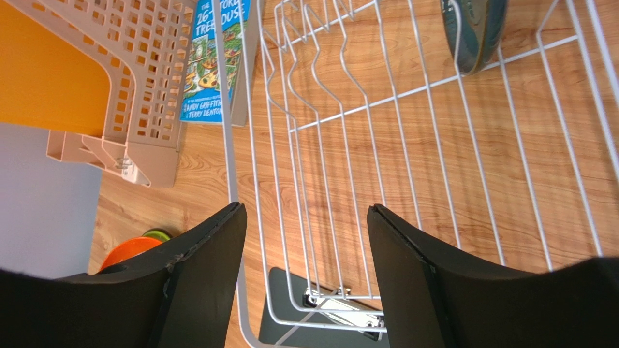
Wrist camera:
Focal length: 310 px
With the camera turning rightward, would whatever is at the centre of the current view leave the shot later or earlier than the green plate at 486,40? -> Earlier.
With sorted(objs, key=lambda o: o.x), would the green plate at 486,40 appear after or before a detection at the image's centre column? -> After.
